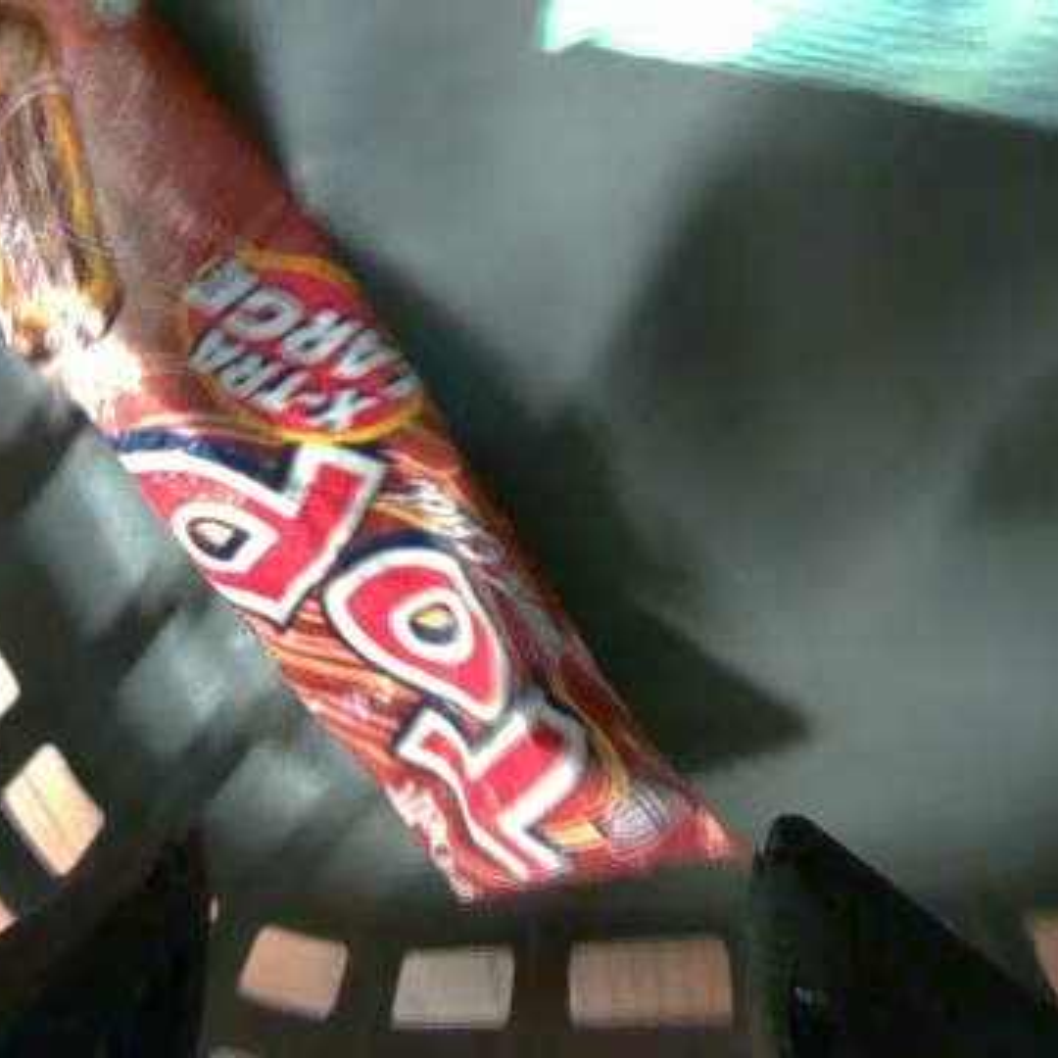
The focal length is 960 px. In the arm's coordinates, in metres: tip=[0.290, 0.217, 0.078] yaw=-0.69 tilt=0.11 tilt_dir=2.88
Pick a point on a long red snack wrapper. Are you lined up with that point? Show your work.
Long red snack wrapper: at (327, 501)
Spot straight below the gripper: (500, 638)
Offset right in the image ≈ -0.022 m
Offset up in the image ≈ 0.019 m
Image right, in the arm's axes = (cos(yaw), sin(yaw)) = (cos(-0.69), sin(-0.69)) = (0.771, -0.637)
Image up, in the arm's axes = (-sin(yaw), cos(yaw)) = (0.637, 0.771)
Move = offset right * image right + offset up * image up = -0.022 * (0.771, -0.637) + 0.019 * (0.637, 0.771) = (-0.005, 0.029) m
Goal = tip + move = (0.290, 0.217) + (-0.005, 0.029) = (0.285, 0.246) m
Distance to move = sqrt((-0.005)^2 + 0.029^2) = 0.029 m
Lined up (within 0.02 m)? 0.029 >= 0.02, so no
